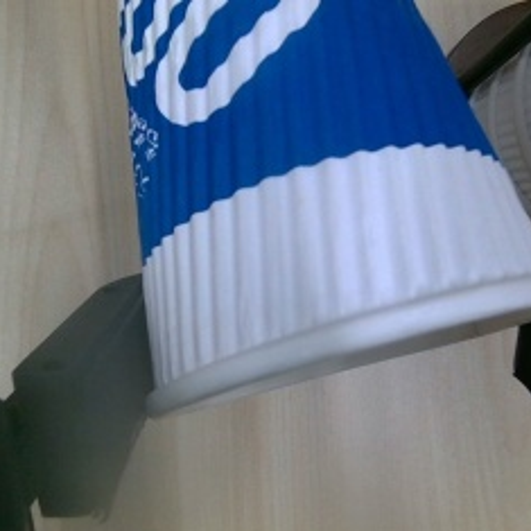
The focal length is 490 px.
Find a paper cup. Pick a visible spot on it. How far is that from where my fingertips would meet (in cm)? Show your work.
Where the fingertips would meet: at (333, 308), depth ~ 11.2 cm
Paper cup: at (344, 251), depth ~ 5.2 cm
Forward = object depth - fingertip depth = 5.2 - 11.2 = -6.0 cm
Right of the fingertips ~ -0.4 cm
Down from the fingertips ~ -1.0 cm
Total distance = sqrt(forward**2 + right**2 + down**2) = sqrt((-6.0)**2 + (-0.4)**2 + (-1.0)**2) = 6.1 cm
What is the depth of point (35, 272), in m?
0.166
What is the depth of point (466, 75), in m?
0.162
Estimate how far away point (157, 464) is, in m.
0.170
